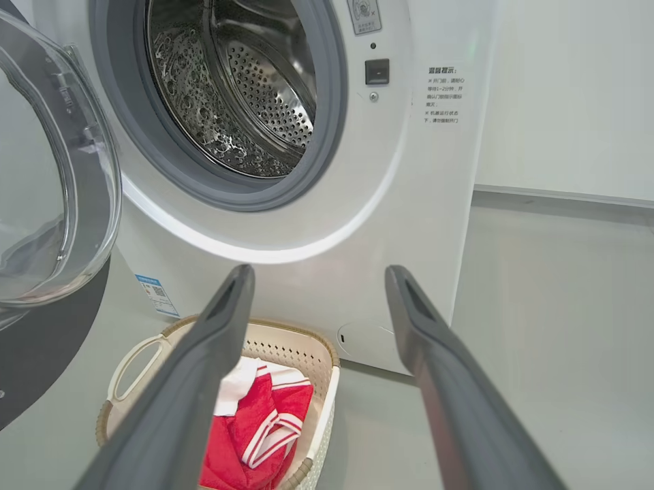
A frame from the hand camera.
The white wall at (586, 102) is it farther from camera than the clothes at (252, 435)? Yes.
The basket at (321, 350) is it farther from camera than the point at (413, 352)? Yes.
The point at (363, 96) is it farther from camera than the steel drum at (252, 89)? No.
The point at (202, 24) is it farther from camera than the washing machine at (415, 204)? Yes.
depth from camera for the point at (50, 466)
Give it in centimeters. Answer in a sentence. The point at (50, 466) has a depth from the camera of 46 cm.
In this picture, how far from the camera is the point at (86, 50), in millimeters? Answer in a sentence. In this image, the depth of the point at (86, 50) is roughly 369 mm.
